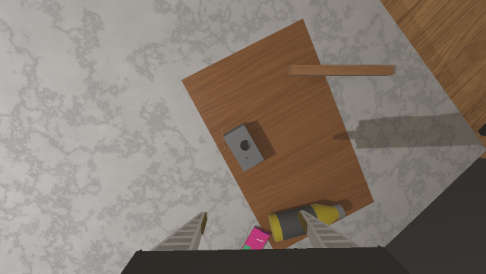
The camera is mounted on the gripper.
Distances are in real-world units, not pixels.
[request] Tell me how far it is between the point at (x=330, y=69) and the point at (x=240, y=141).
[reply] 23cm.
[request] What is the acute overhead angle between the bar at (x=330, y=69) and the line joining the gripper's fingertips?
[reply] 1 deg.
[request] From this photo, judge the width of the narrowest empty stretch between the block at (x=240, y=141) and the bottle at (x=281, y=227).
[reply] 12cm.
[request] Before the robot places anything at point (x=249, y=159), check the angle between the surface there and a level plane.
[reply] 1 deg.
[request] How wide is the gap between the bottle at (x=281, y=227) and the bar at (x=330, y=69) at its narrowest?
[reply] 27cm.
